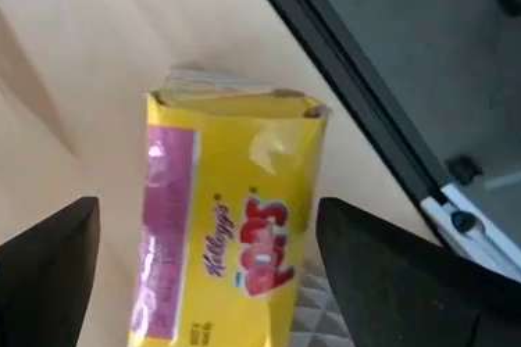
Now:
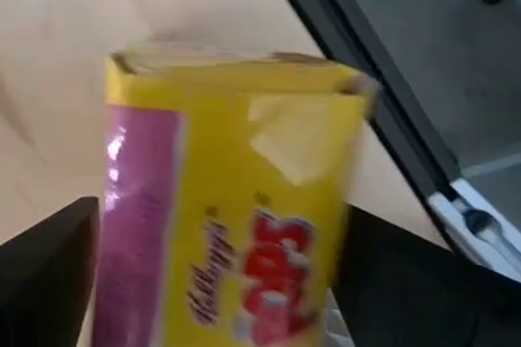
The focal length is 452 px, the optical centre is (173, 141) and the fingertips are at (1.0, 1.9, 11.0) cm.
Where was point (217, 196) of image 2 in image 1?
[222, 187]
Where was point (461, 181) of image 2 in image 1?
[450, 186]
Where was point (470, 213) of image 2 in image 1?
[457, 214]
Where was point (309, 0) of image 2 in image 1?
[311, 33]
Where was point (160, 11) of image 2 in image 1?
[184, 45]
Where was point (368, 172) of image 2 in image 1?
[368, 182]
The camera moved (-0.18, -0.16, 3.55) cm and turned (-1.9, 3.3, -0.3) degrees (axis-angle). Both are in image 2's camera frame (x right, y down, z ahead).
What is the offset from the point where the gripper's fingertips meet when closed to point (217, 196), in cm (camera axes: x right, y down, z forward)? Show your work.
Same point in image 1: (222, 187)
Lens distortion: small
With the camera's turn undone = (222, 187) rotated by (1.9, -3.3, 0.3) degrees = (195, 172)
Shift in y = 172 - 196 = -24 px
Pixels from centre = 172 - 141 = 31 px
Depth = (focal length × move down - pixels from centre × move ahead) / shift = (452 × (-0.16) - 31 × 3.55) / (-24) = (-72.32 - 110.05) / (-24) = -182.37 / (-24) = 7.6 cm
Right of the camera = (x - centre x) × depth / focal length = (217 - 173) × 7.6 / 452 = 0.7 cm
Down from the camera = (y - centre y) × depth / focal length = (196 - 141) × 7.6 / 452 = 0.9 cm
Offset = (right, down, depth) - fingertips = (0.7, 0.9, 7.6) - (1.0, 1.9, 11.0) = (-0.3, -1.0, -3.4) cm
Would the fingertips close on that exact spot? no
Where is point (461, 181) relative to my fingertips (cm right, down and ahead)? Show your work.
Same point in image 1: (450, 186)
Lens distortion: small
With the camera's turn undone = (450, 186) rotated by (1.9, -3.3, 0.3) degrees = (414, 171)
Shift in x = 414 - 461 = -47 px
Pixels from centre = 414 - 173 = 241 px
Depth = (focal length × move right - pixels from centre × move ahead) / shift = (452 × (-0.18) - 241 × 3.55) / (-47) = (-81.36 - 855.55) / (-47) = -936.91 / (-47) = 19.9 cm
Right of the camera = (x - centre x) × depth / focal length = (461 - 173) × 19.9 / 452 = 12.7 cm
Down from the camera = (y - centre y) × depth / focal length = (181 - 141) × 19.9 / 452 = 1.8 cm
Offset = (right, down, depth) - fingertips = (12.7, 1.8, 19.9) - (1.0, 1.9, 11.0) = (11.7, -0.1, 8.9) cm
Would the fingertips close on that exact spot? no
